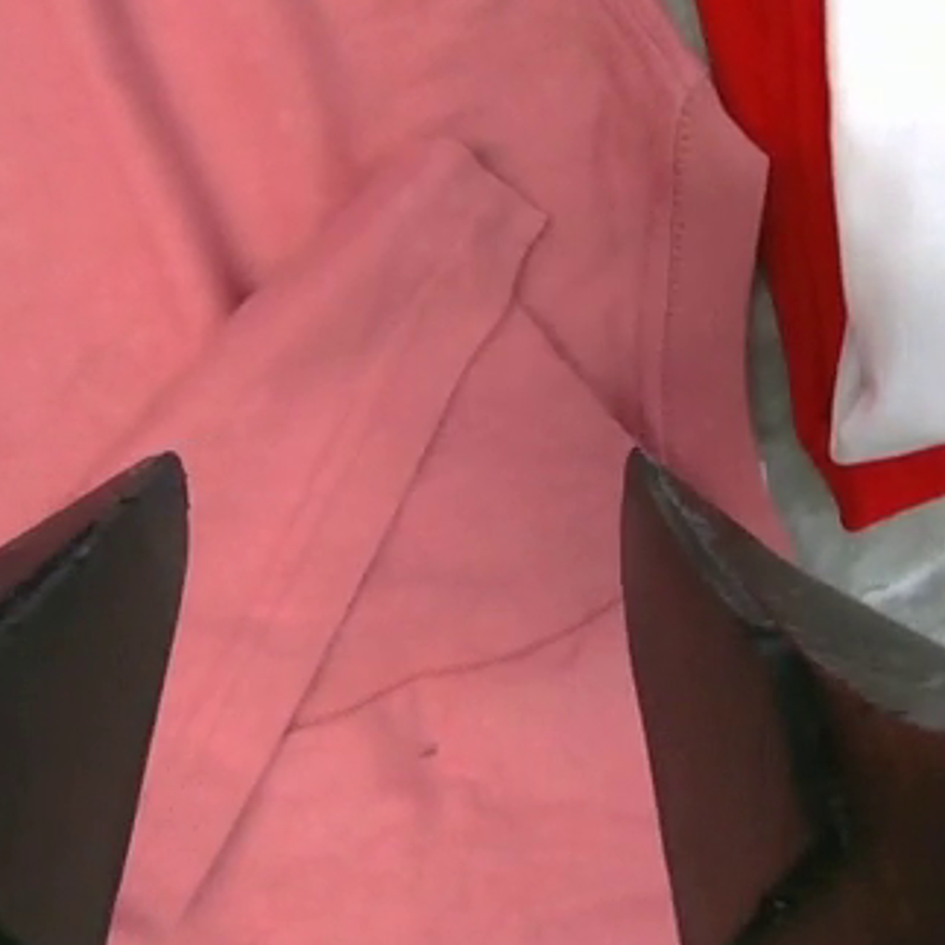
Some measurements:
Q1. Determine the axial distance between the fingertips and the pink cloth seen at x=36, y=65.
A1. Roughly 6 inches ahead of the tips.

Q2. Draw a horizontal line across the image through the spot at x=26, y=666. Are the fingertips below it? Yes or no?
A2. No.

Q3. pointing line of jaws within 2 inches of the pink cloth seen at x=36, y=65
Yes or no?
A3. no

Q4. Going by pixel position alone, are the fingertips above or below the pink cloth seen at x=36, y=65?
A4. The fingertips appear below the pink cloth seen at x=36, y=65 in the image.

